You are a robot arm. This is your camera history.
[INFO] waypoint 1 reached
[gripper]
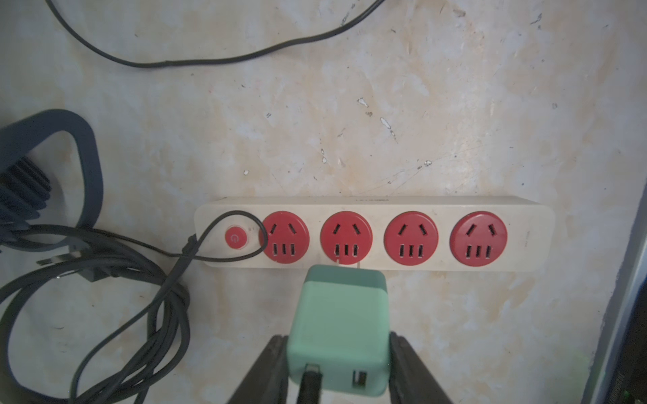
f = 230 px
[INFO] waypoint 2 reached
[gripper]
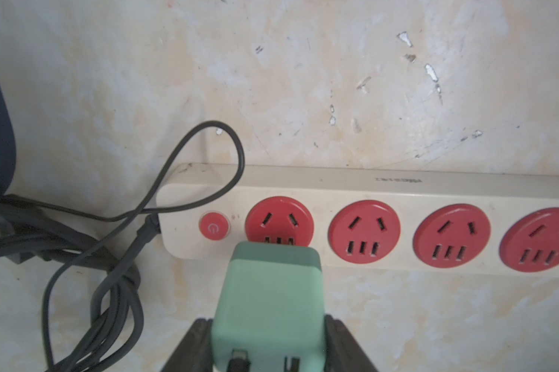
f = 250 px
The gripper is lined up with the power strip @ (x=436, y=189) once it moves 9.2 centimetres to the right and 2.7 centimetres up.
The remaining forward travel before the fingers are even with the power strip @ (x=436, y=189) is 5.3 centimetres.
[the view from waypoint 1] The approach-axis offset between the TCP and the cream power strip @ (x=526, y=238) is 6.7 centimetres.
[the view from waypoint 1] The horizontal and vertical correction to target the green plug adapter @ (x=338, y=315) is 0.3 centimetres to the right and 1.3 centimetres up.
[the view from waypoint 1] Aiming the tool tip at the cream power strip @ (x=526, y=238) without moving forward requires 13.2 centimetres to the right and 0.5 centimetres up.
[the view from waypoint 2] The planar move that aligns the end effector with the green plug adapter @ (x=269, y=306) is 0.4 centimetres to the right and 1.1 centimetres up.
